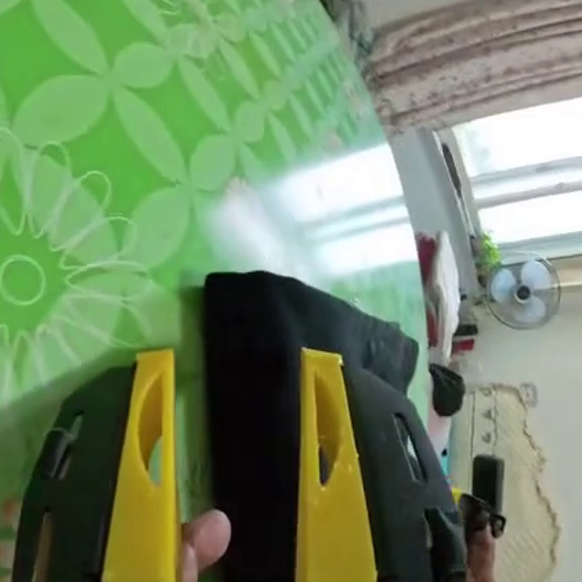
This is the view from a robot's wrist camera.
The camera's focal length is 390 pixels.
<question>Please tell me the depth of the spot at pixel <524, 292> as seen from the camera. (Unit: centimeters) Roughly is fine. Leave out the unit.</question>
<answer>264</answer>
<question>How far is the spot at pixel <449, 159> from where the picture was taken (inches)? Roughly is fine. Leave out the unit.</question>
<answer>103</answer>
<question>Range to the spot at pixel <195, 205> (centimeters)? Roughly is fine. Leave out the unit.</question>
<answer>24</answer>
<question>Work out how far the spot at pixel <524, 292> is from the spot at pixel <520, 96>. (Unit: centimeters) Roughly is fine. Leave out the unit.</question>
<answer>138</answer>
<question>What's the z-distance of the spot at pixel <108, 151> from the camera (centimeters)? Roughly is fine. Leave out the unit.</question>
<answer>18</answer>
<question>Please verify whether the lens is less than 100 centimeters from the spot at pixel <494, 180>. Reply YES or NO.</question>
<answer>NO</answer>
